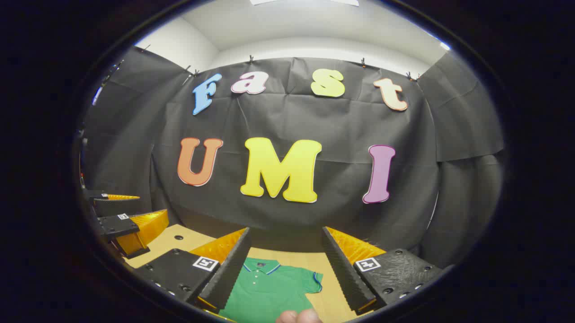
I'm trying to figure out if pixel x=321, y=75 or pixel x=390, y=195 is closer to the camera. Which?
Pixel x=390, y=195
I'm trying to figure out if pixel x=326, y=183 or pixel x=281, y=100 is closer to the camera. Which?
Pixel x=326, y=183
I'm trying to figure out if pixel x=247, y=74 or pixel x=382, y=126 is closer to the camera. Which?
Pixel x=382, y=126
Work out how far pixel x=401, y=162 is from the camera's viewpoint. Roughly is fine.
~584 mm
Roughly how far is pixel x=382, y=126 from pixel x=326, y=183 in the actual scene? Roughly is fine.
~479 mm
